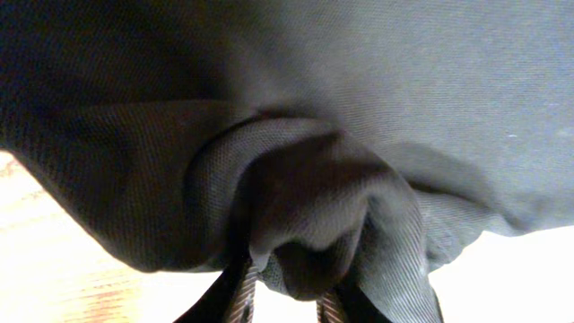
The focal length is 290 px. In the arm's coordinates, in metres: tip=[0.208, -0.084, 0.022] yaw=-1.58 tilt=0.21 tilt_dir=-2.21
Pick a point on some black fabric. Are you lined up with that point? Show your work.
Black fabric: pixel (352, 126)
Going straight down, the gripper lands at: (272, 196)
Error right in the picture ~ 0.031 m
Error up in the picture ~ 0.032 m
Picture right, in the arm's axes = (cos(yaw), sin(yaw)) = (cos(-1.58), sin(-1.58)) = (-0.009, -1.000)
Picture up, in the arm's axes = (-sin(yaw), cos(yaw)) = (1.000, -0.009)
Move = error right * picture right + error up * picture up = 0.031 * (-0.009, -1.000) + 0.032 * (1.000, -0.009) = (0.032, -0.031) m
Goal = tip + move = (0.208, -0.084) + (0.032, -0.031) = (0.240, -0.115) m
Distance to move = sqrt(0.032**2 + (-0.031)**2) = 0.045 m
Lined up (within 0.02 m)? 0.045 >= 0.02, so no
